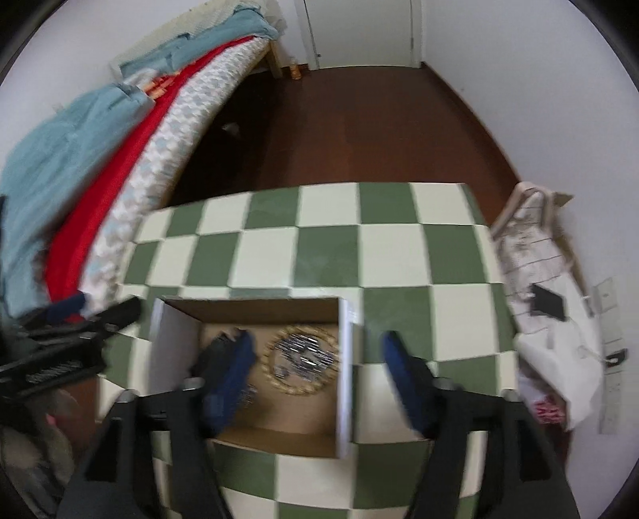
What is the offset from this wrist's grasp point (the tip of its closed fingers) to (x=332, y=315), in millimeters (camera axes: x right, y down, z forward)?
(11, 1, 81)

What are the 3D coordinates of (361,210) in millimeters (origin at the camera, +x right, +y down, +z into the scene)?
(52, -72, 285)

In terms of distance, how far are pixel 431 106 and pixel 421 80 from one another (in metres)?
0.45

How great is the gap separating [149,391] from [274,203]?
0.26m

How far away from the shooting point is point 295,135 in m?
1.06

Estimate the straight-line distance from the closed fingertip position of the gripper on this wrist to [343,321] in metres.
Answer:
0.04

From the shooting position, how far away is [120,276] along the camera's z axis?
0.31 meters

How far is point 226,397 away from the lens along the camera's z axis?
0.07m

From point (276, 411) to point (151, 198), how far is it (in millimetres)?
479

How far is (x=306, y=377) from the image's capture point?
0.699ft

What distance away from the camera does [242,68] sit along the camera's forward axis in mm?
792

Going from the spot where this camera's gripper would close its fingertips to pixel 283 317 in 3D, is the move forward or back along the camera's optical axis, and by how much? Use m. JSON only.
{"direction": "forward", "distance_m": 0.089}

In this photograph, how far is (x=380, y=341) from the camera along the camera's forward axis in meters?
0.22

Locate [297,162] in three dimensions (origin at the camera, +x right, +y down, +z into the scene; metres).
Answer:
(-0.085, -0.457, 0.965)

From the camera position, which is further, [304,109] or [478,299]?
[304,109]

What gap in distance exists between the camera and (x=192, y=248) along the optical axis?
303mm

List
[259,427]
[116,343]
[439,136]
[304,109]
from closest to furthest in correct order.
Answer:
[259,427] < [116,343] < [439,136] < [304,109]

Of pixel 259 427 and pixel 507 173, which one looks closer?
pixel 259 427

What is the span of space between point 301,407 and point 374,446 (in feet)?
0.26

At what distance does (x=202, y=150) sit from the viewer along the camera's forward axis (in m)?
1.15

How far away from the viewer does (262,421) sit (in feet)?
0.66

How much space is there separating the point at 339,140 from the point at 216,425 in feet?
3.73

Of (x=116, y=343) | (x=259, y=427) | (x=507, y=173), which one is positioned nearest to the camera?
(x=259, y=427)

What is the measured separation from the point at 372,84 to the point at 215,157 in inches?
43.66

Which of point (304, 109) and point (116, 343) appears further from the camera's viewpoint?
point (304, 109)

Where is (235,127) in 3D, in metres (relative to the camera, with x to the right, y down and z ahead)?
(-0.463, -0.811, 1.164)

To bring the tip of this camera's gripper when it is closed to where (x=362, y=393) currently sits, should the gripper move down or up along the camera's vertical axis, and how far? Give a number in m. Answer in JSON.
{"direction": "down", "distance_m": 0.074}
